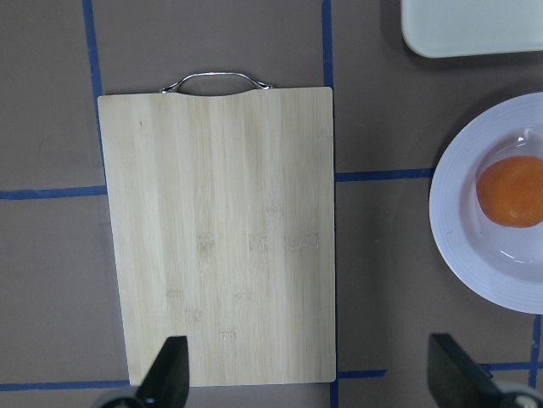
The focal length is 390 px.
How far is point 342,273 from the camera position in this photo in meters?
0.446

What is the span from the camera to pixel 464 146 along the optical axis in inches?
15.80

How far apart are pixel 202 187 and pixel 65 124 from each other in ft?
0.522

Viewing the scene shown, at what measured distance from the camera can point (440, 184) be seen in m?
0.410

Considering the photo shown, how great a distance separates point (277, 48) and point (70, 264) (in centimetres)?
33.0

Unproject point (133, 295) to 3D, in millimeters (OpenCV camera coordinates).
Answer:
(-160, 104, 443)

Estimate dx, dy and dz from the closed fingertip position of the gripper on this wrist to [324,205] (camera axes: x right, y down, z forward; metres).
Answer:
(0.041, -0.056, 0.263)

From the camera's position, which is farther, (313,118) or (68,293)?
(68,293)

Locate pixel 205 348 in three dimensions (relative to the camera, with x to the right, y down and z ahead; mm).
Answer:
(-80, 168, 454)

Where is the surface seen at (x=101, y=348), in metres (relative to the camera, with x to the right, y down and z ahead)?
(-0.206, 0.172, 0.464)

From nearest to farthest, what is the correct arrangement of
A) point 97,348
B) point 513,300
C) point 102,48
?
point 102,48
point 513,300
point 97,348

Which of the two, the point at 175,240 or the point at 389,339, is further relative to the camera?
the point at 389,339

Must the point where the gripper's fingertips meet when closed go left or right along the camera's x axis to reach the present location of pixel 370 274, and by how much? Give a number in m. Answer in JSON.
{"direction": "right", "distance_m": 0.096}

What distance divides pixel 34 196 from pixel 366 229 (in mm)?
369

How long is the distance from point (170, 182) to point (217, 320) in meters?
0.165

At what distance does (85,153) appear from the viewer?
422 mm

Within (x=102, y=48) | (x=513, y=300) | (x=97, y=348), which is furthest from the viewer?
(x=97, y=348)

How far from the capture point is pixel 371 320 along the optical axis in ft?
1.497

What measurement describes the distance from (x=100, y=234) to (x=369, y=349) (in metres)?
0.337

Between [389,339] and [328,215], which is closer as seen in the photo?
[328,215]

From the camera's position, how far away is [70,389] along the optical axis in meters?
0.475

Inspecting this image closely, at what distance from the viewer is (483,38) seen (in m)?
0.399

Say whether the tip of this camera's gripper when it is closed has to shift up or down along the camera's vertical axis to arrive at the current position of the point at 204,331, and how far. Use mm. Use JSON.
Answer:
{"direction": "down", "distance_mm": 88}

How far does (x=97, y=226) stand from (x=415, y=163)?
355mm

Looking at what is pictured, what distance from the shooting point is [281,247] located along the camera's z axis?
432mm

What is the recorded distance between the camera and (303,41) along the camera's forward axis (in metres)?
0.399

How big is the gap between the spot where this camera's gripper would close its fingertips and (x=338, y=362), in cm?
33.8
